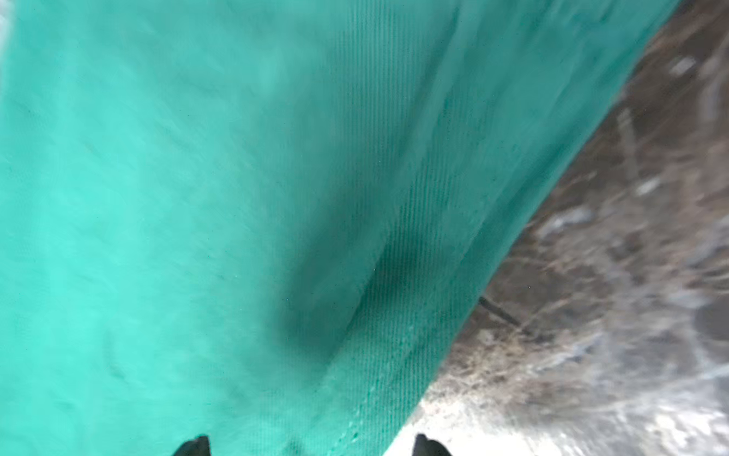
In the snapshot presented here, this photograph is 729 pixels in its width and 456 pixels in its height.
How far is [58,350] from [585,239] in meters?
0.219

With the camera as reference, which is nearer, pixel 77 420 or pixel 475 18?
pixel 475 18

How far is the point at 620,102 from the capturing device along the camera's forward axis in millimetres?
117

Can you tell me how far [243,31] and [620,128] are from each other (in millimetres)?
117

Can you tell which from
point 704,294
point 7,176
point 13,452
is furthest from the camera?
point 13,452

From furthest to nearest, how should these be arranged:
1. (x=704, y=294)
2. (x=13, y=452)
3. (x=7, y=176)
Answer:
(x=13, y=452) → (x=7, y=176) → (x=704, y=294)

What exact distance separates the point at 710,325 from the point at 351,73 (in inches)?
4.71

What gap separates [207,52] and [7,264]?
141 mm

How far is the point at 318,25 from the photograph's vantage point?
0.389ft

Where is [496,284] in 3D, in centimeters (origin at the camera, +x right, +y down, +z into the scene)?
(4.2, 1.8, 12.9)

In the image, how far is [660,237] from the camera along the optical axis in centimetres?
11.6

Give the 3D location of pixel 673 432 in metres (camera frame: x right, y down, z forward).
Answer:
(0.086, 0.055, 0.118)

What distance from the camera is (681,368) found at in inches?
4.58

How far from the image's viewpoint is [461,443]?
13.4 centimetres

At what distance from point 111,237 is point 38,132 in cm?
5.8

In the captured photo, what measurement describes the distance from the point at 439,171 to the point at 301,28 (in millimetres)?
62

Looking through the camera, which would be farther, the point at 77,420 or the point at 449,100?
the point at 77,420

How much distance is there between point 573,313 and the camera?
123 millimetres

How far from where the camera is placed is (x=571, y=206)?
0.399 feet

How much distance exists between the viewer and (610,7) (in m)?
0.115

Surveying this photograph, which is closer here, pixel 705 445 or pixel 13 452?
pixel 705 445

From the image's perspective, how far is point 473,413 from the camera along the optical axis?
0.133m

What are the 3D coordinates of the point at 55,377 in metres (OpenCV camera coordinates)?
(-0.151, 0.068, 0.154)
